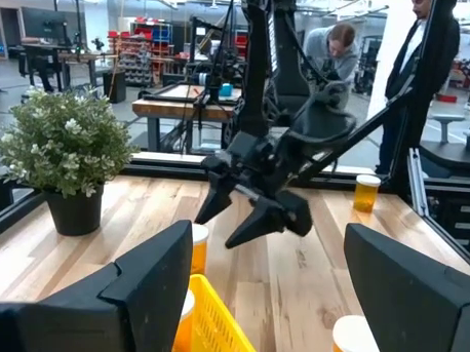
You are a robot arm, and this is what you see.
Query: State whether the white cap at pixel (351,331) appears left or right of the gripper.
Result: Right
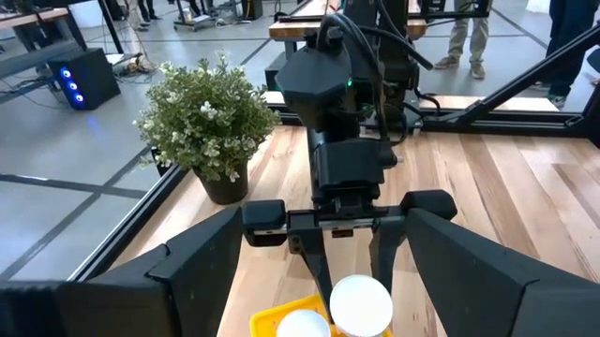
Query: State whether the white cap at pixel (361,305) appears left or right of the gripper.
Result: Right
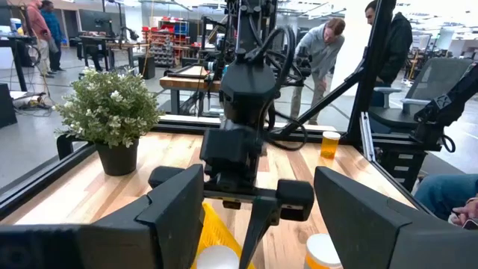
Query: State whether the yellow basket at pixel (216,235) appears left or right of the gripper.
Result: Left
